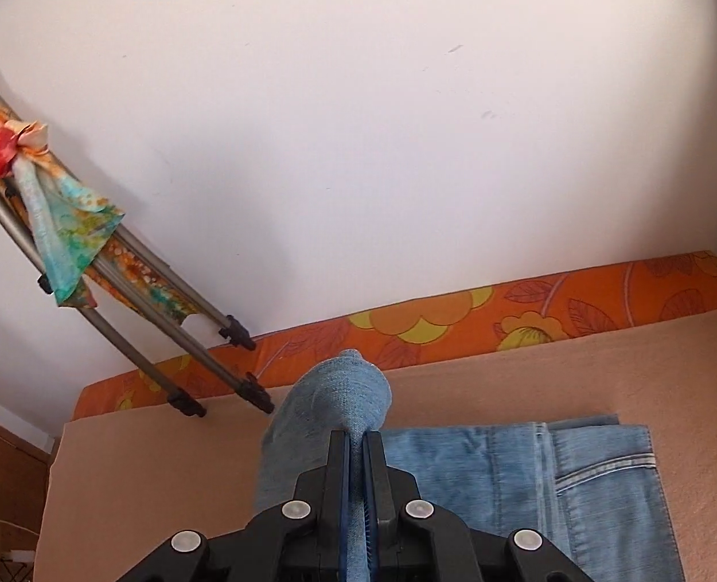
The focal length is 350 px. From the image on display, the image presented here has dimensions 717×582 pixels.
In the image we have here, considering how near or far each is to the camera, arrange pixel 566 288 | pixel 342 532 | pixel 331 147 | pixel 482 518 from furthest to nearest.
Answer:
pixel 566 288 > pixel 331 147 > pixel 482 518 > pixel 342 532

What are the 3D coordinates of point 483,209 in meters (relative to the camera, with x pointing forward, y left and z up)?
(0.286, -0.106, 0.072)

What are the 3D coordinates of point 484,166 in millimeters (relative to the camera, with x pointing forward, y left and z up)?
(255, -98, 100)

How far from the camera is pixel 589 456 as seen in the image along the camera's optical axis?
18.1 cm

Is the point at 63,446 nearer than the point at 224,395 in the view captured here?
No

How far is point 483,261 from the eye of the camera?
1.082 ft

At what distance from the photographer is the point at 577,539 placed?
0.144 m

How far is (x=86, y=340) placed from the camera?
0.473 metres

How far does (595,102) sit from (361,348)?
319mm

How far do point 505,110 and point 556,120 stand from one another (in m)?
0.042

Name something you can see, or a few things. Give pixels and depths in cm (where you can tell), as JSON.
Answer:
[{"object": "peach blanket", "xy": [144, 493], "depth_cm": 33.7}, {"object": "orange flowered sheet", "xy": [459, 323], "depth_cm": 33.6}, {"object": "folded metal rack", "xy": [161, 323], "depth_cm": 25.9}, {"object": "bunched denim", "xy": [338, 397]}]

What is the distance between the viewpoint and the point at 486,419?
260mm

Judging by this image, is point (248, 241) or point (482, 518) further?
point (248, 241)

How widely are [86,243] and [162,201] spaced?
0.347 feet

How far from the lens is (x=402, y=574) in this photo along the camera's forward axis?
0.184ft

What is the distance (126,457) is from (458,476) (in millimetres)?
462

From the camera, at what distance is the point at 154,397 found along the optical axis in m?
0.462

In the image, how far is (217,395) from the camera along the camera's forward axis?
398 millimetres
